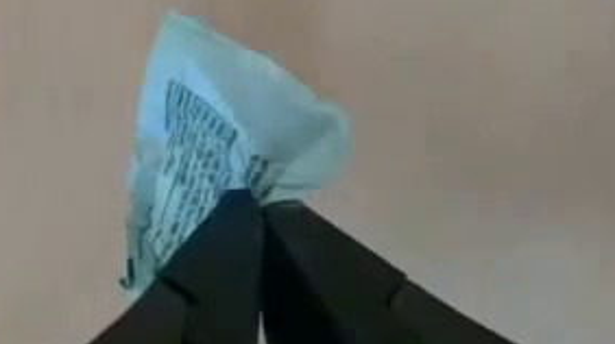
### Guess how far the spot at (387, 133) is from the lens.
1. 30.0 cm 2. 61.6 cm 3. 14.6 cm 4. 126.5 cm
3

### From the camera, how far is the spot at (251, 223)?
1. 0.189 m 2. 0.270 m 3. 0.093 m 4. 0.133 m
3

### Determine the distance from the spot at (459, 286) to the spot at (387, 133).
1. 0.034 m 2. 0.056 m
1

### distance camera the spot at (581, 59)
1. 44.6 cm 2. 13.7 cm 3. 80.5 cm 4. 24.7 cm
2

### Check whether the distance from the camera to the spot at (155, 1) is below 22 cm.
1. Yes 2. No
1

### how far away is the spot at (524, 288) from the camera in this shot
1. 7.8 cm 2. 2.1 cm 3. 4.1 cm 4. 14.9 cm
4

